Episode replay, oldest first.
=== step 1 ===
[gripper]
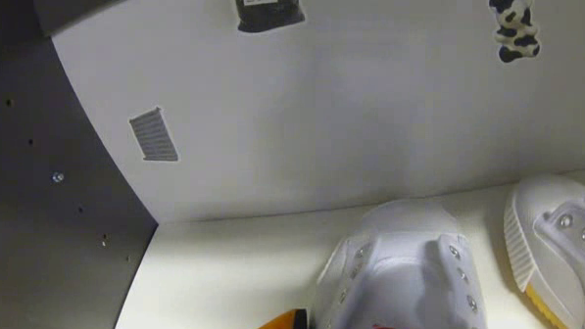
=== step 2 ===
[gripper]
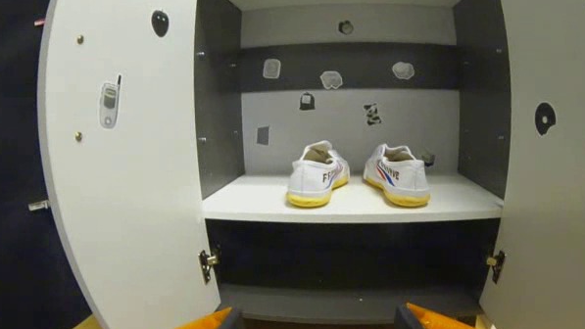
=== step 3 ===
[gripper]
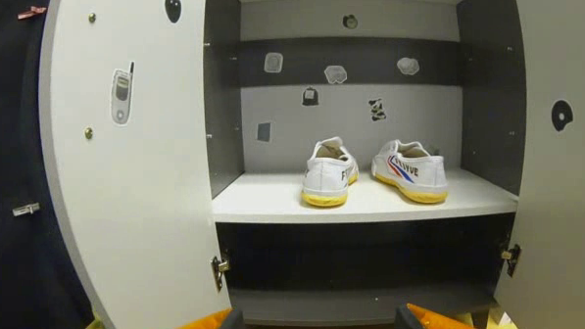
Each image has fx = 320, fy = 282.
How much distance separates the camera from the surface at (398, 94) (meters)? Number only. 0.640
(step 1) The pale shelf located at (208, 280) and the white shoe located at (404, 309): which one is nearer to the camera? white shoe
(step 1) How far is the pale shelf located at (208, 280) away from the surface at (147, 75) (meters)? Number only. 0.164
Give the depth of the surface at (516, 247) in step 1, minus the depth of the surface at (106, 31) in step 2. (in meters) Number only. -0.094
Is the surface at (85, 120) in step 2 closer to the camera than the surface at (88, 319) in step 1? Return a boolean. false
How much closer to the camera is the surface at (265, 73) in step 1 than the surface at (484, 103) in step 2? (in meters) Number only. 0.308
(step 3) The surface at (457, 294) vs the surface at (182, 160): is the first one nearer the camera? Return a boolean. false
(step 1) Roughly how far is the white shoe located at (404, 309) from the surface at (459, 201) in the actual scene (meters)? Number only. 0.146
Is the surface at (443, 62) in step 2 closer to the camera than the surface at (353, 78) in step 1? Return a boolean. false
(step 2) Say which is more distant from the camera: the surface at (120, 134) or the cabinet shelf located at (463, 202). cabinet shelf located at (463, 202)
